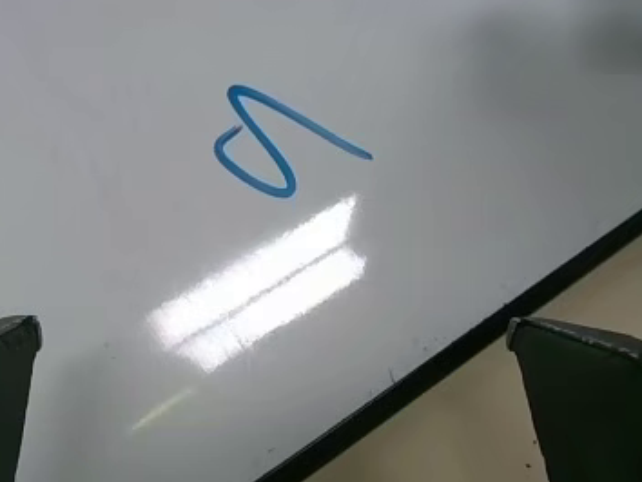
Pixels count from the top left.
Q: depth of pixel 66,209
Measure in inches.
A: roughly 5.4 in
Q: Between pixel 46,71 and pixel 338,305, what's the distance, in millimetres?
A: roughly 80 mm
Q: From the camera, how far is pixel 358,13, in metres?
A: roughly 0.187 m
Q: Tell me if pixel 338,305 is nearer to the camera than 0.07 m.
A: nope
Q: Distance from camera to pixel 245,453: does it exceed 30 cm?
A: nope
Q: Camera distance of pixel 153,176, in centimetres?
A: roughly 14.8 cm
